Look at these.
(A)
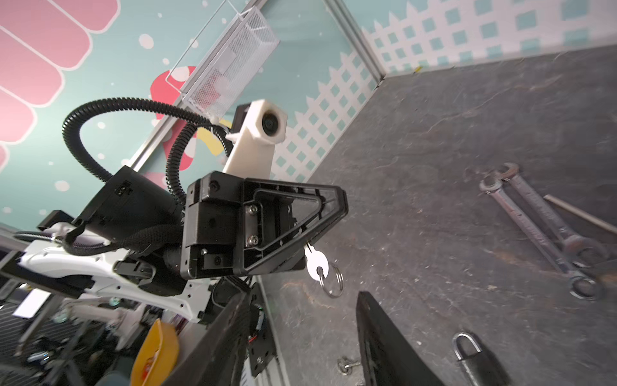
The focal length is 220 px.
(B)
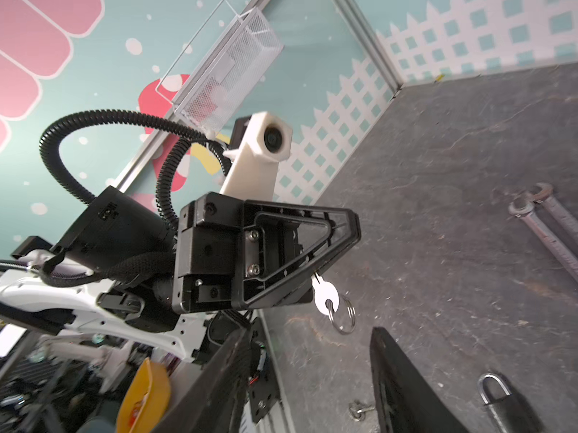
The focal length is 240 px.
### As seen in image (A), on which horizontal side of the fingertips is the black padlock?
Right

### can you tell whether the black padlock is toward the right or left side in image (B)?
Right

